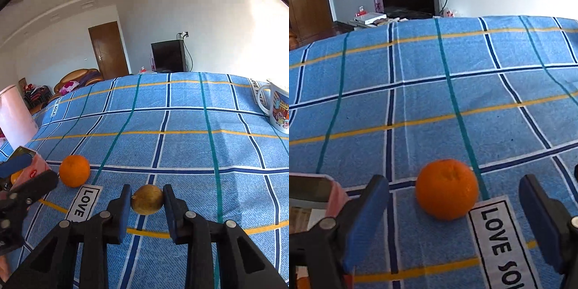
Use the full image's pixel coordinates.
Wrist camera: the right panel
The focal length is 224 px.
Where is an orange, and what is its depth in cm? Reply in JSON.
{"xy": [447, 188], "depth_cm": 14.7}
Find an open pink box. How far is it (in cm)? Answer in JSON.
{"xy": [337, 196], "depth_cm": 12.9}
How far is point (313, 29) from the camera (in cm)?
331.5
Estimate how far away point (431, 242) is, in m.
0.14
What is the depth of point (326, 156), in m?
0.21
